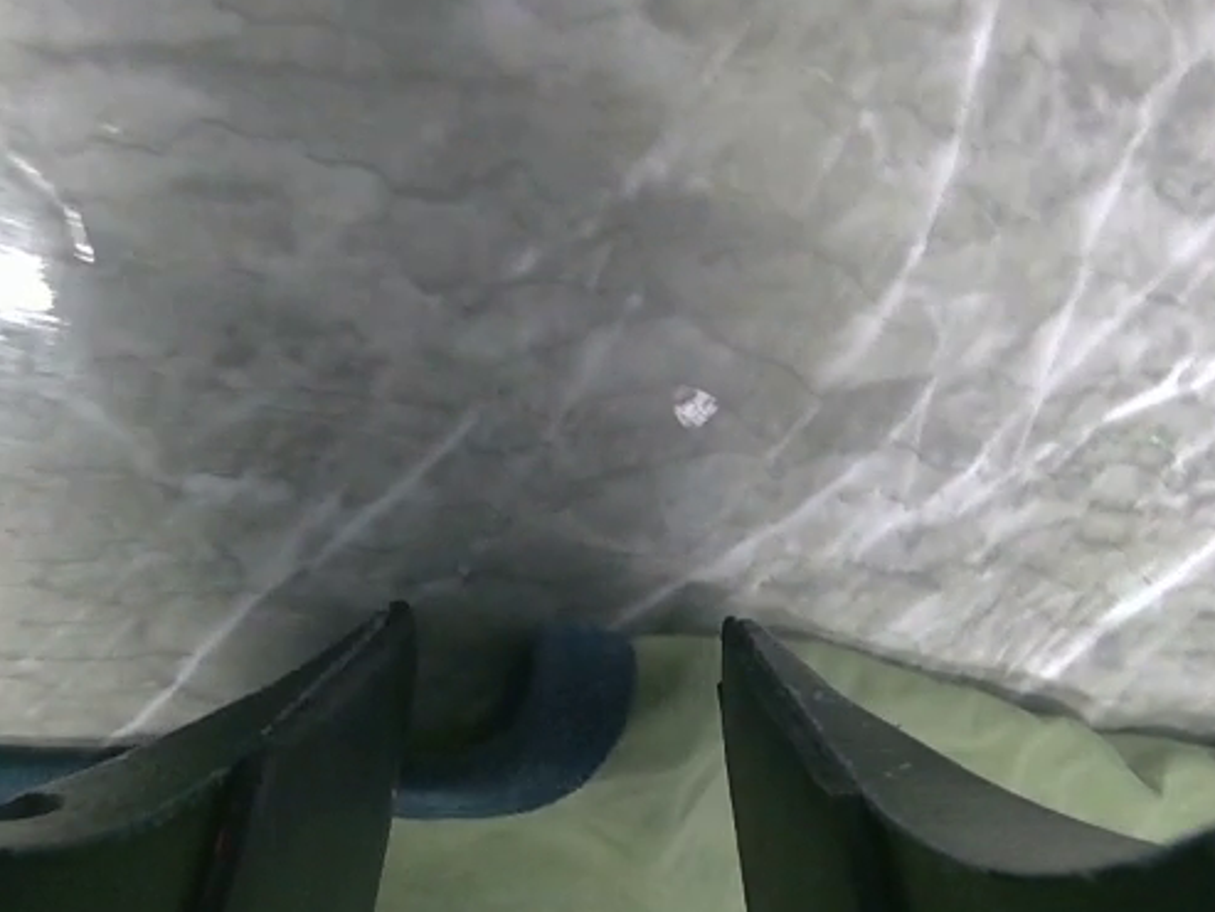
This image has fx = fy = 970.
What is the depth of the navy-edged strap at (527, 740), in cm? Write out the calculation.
Actual span ≈ 4.2 cm
Edge pixels: (446, 819), (629, 643)
Apparent span = sqrt((629 - 446)^2 + (819 - 643)^2) = 254 px
Distance from the camera = focal length * actual span / apparent span = 970 * 4.2 / 254 = 16.0 cm
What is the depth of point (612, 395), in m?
0.141
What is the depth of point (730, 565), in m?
0.167
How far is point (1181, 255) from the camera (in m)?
0.161
